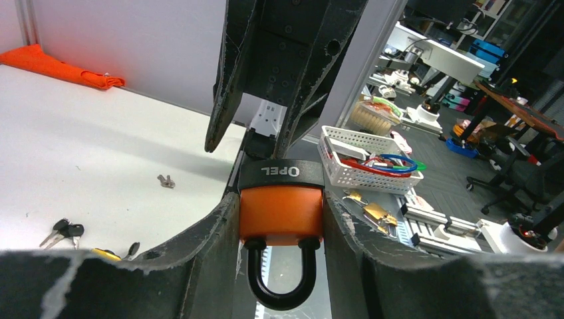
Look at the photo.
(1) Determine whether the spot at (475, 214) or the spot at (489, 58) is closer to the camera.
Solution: The spot at (475, 214)
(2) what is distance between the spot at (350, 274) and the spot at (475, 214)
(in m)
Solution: Around 3.10 m
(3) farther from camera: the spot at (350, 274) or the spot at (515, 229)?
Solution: The spot at (515, 229)
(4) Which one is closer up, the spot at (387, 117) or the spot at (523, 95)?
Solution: The spot at (387, 117)
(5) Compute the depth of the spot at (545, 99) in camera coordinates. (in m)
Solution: Around 3.74 m
